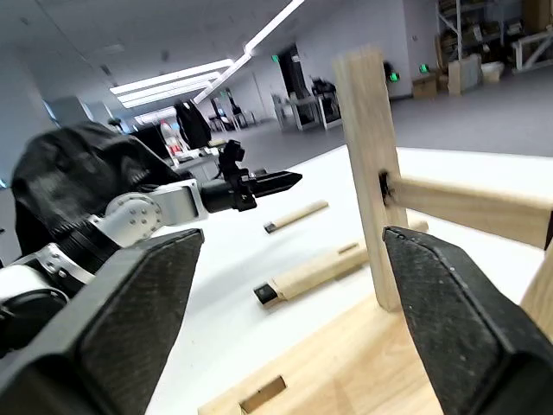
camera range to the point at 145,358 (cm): 6.7
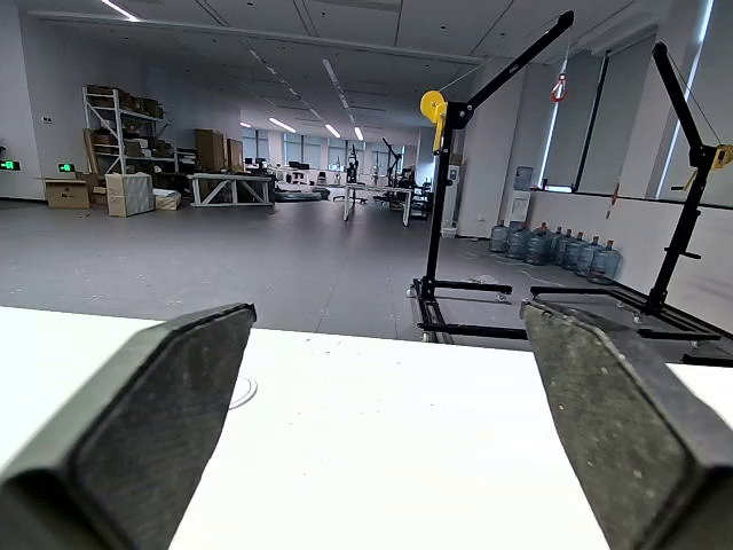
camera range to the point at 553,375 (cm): 8.0
